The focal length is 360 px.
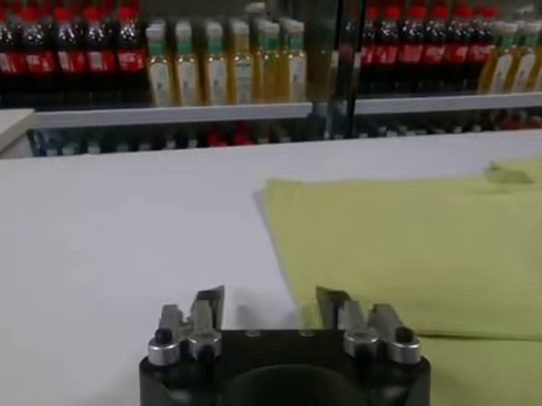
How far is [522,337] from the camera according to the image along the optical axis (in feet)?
0.773

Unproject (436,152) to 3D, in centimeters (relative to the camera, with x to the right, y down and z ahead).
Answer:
(22.7, -6.9, 50.9)

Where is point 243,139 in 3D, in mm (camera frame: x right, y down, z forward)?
(-83, -186, 1069)

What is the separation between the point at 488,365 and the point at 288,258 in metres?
0.147

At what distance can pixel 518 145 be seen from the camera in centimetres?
54.2

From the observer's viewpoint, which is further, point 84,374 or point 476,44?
point 476,44

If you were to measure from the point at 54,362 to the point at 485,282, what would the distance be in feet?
0.984

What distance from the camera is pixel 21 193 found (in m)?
0.378

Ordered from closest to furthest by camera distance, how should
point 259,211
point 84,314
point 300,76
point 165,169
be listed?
point 84,314, point 259,211, point 165,169, point 300,76

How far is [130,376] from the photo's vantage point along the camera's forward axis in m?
0.197

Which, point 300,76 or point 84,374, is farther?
point 300,76

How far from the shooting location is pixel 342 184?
1.340 feet

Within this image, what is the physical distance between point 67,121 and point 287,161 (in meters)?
0.688

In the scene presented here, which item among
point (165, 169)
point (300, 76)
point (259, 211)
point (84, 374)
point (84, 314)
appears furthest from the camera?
point (300, 76)

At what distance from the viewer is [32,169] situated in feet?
1.409

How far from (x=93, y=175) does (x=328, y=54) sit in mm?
667

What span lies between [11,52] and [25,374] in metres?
0.886

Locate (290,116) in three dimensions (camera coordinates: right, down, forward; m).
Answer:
(0.053, -0.239, 1.010)

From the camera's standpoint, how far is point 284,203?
0.368 meters

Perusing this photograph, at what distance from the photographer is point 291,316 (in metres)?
0.243

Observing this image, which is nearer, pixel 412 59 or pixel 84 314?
pixel 84 314

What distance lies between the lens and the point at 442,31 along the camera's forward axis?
1013 mm

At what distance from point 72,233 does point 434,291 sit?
0.305 metres
